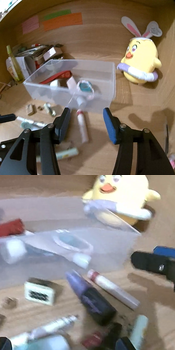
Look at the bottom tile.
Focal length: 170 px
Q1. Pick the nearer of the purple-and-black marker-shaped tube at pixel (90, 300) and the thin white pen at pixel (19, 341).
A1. thin white pen

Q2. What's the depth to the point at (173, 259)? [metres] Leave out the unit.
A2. 0.139

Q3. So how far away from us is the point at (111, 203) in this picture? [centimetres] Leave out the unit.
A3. 36.8

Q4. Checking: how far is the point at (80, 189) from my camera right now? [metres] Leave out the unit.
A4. 0.469

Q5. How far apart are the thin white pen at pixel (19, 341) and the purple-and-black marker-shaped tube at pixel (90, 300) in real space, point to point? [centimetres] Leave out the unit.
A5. 9.1

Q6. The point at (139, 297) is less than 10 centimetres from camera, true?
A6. no

